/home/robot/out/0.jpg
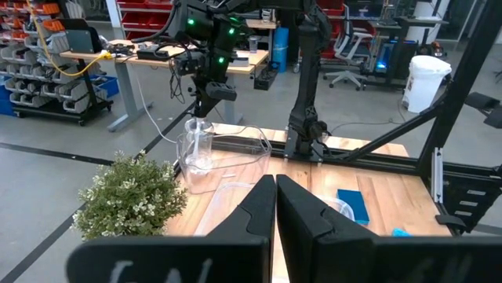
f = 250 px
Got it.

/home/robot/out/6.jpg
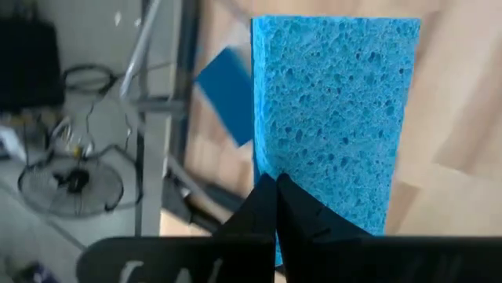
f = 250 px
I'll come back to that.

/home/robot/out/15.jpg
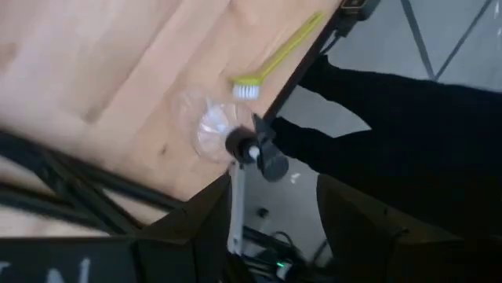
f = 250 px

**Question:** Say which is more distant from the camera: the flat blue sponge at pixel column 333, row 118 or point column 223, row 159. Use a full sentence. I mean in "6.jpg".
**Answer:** Of the two, the flat blue sponge at pixel column 333, row 118 and point column 223, row 159, the farther is point column 223, row 159.

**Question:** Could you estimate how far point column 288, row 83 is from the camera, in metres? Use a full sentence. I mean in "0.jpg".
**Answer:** From the lens, point column 288, row 83 is about 3.96 meters away.

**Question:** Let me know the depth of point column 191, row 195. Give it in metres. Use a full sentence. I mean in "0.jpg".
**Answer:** The camera's distance to point column 191, row 195 comes out to 0.69 meters.

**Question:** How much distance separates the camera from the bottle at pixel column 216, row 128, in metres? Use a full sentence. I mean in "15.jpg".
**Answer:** Along the camera's viewing axis, the bottle at pixel column 216, row 128 is 0.25 meters out.

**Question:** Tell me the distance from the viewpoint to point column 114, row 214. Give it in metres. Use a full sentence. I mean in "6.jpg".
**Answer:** The camera's distance to point column 114, row 214 comes out to 2.07 meters.

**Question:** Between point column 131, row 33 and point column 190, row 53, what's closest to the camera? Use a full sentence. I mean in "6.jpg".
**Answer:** For point column 131, row 33 versus point column 190, row 53, closer to the camera is point column 190, row 53.

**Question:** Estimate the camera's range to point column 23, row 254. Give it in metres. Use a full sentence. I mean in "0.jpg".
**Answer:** Point column 23, row 254 has a depth from the camera of 1.46 meters.

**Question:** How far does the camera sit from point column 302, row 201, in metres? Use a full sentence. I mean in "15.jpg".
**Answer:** Measured from the camera, point column 302, row 201 is 1.80 meters away.

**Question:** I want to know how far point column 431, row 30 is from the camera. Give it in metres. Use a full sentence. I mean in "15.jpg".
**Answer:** The distance from the camera to point column 431, row 30 is 1.89 meters.

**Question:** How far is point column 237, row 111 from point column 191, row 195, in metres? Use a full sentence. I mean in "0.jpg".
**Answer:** Measured point to point, point column 237, row 111 and point column 191, row 195 are 2.43 meters apart.

